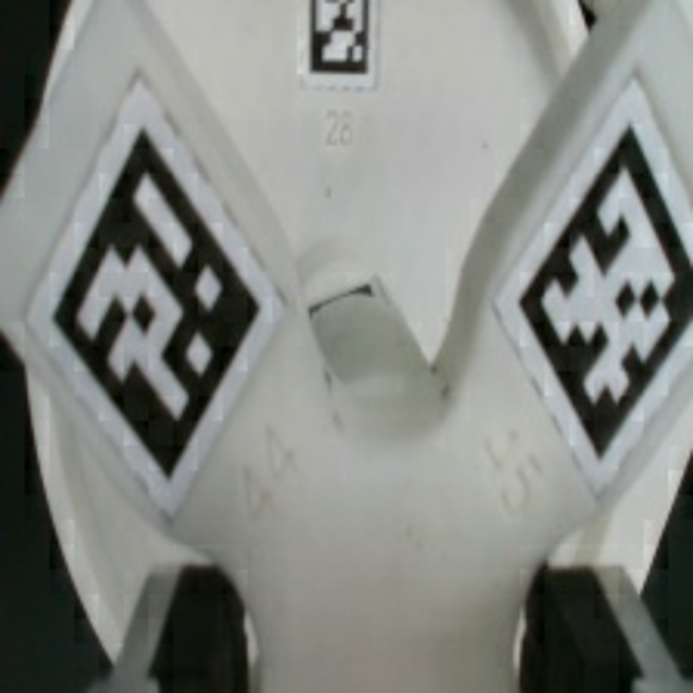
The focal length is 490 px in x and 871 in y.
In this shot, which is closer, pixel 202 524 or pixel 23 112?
pixel 202 524

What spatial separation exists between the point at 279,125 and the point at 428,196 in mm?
53

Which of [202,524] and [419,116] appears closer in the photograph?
[202,524]

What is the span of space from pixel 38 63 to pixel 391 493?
15.6 centimetres

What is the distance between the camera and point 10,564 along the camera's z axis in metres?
0.179

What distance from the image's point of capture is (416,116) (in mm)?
168

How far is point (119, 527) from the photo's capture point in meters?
0.173

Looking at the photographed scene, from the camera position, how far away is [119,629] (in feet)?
0.556

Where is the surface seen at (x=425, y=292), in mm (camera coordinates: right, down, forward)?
(27, -10, 178)

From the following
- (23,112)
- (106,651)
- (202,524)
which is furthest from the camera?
(106,651)

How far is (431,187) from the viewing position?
17.3cm

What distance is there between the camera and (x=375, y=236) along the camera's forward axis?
0.566 ft

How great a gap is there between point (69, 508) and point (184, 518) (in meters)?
0.125

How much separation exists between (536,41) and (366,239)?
0.223 ft

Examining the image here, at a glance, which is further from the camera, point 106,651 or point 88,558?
point 106,651

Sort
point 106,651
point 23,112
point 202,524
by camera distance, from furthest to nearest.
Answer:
1. point 106,651
2. point 23,112
3. point 202,524

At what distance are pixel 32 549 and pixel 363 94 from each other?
0.495 feet

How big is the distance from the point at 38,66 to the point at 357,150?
0.104 meters

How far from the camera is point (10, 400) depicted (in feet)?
0.562

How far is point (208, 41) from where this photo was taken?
0.511 ft

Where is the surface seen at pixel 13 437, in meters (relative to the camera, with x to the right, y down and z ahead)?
(-0.119, 0.019, 0.173)

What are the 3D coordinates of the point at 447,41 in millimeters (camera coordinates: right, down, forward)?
(32, -57, 165)

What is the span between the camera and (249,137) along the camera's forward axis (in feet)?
0.531
